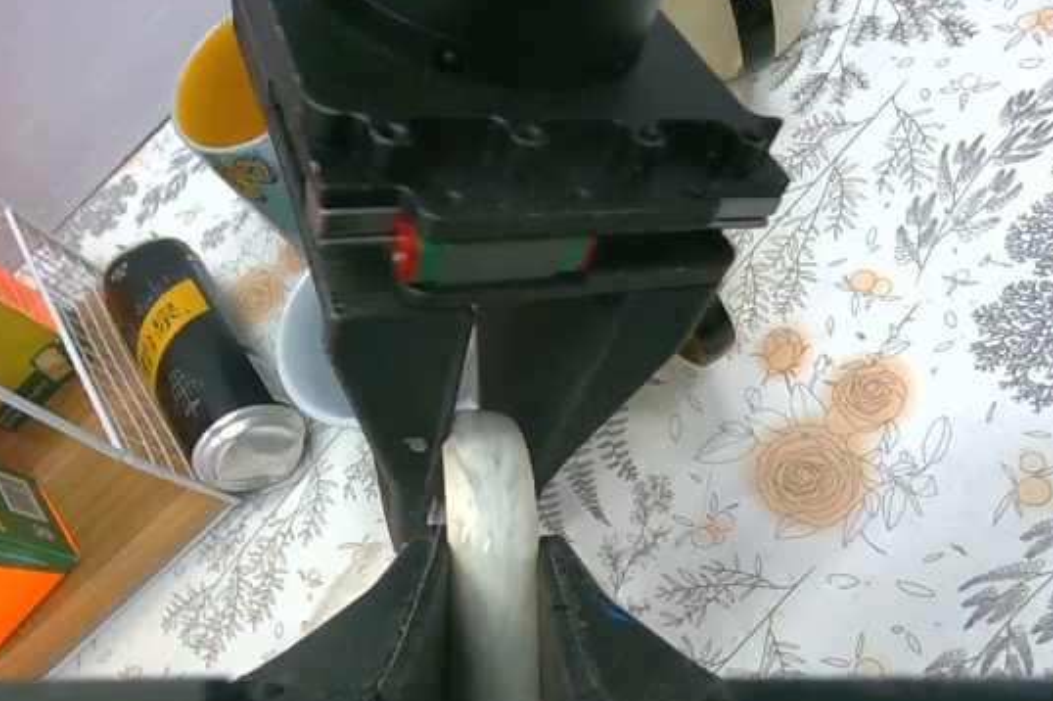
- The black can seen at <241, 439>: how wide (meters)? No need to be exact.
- Somewhere near 0.05 meters.
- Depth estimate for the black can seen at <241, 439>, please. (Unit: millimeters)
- Estimated at 352 millimeters.
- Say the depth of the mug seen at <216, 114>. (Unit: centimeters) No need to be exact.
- 35 centimeters.
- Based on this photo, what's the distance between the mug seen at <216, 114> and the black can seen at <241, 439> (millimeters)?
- That's roughly 149 millimeters.
